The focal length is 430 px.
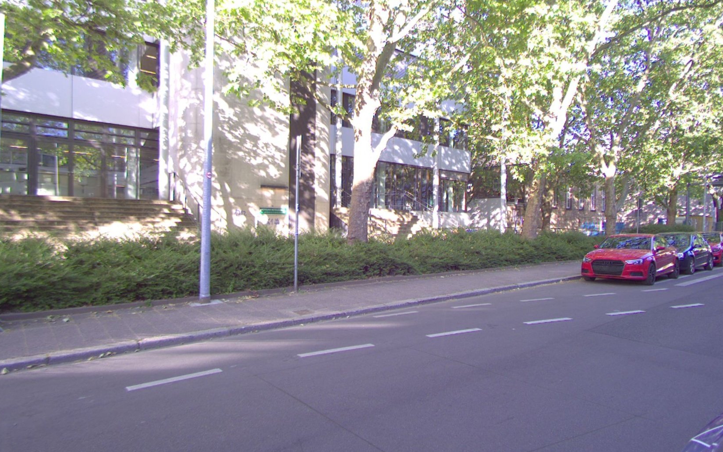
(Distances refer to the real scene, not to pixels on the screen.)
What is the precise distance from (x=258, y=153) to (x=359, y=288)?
9.76 metres

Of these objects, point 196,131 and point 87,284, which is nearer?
point 87,284

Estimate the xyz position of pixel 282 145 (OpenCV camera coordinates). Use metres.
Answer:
(-3.32, -3.27, 18.28)

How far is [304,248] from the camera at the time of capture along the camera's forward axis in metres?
10.6

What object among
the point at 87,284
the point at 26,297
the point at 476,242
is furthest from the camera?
the point at 476,242

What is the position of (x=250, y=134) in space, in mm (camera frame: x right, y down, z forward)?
(-4443, -3508, 17334)

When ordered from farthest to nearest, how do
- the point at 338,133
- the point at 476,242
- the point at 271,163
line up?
the point at 338,133 > the point at 271,163 > the point at 476,242

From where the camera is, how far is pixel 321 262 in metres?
10.3

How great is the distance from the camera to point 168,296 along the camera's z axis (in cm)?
780

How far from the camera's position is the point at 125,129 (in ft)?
64.9

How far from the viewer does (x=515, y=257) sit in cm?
1525

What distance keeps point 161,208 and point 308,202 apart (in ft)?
20.0

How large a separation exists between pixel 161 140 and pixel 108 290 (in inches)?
405

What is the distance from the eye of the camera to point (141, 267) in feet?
25.3

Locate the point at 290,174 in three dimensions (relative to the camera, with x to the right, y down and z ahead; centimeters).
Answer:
(-306, -212, 1857)

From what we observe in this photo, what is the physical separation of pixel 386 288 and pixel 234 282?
3.43m

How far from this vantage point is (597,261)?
12675mm

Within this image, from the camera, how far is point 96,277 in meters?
7.30

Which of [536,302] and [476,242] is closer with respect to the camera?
[536,302]

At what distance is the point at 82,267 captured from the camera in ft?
24.7

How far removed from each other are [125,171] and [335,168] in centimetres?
967

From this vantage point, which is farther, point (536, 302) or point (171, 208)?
point (171, 208)

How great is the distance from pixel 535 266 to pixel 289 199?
10036mm
